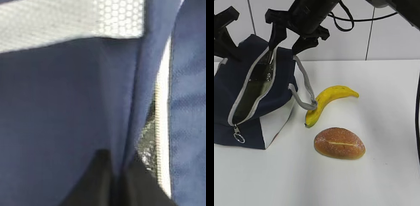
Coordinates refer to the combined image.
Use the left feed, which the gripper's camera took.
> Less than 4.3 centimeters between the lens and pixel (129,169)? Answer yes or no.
No
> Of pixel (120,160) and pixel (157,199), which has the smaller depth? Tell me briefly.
Pixel (157,199), it seems.
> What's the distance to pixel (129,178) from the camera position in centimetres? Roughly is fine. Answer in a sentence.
The depth is 10 centimeters.
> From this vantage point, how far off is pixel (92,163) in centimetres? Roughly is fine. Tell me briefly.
About 11 centimeters from the camera.
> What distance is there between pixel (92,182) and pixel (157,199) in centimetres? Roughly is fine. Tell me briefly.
About 2 centimeters.
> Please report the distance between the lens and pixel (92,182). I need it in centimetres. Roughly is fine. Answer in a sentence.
The camera is 9 centimeters from pixel (92,182).
